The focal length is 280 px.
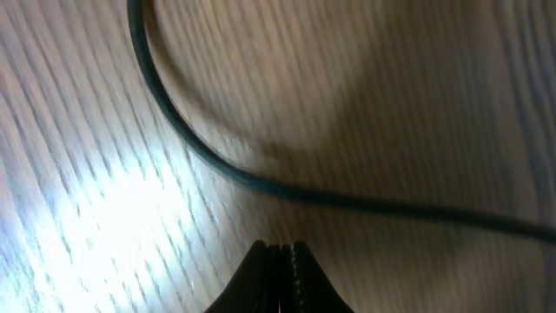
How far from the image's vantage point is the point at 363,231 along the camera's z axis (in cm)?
11.0

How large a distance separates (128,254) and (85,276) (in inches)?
0.71

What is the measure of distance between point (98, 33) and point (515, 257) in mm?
181

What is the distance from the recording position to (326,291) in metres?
0.062

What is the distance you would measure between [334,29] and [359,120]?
33 millimetres

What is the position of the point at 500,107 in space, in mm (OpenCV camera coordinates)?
(85, -19, 107)

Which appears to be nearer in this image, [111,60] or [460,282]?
[111,60]

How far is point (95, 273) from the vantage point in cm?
10.4

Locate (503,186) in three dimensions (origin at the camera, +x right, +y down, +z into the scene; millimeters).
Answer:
(90, 12, 112)

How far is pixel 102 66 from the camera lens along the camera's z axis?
0.094m

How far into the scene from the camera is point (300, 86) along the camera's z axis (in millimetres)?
100

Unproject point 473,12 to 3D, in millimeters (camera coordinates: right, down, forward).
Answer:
(70, -52, 101)

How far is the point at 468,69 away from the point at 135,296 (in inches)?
5.96

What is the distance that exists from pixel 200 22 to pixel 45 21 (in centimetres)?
4.9

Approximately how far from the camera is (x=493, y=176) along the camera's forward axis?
111 millimetres

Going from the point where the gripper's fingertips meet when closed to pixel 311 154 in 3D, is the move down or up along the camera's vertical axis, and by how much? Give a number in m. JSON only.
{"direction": "up", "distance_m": 0.035}

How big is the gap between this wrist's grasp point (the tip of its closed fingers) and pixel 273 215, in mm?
16

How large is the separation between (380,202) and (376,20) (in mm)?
66

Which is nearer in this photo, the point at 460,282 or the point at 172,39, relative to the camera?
the point at 172,39

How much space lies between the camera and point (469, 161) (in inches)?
4.31

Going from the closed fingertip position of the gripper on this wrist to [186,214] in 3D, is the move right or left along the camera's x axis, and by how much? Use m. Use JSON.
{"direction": "left", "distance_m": 0.033}

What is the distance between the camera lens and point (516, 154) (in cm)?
11.1

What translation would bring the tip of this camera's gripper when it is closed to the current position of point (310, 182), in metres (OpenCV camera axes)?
(0.012, -0.024, 0.010)

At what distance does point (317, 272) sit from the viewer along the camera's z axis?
7.0cm
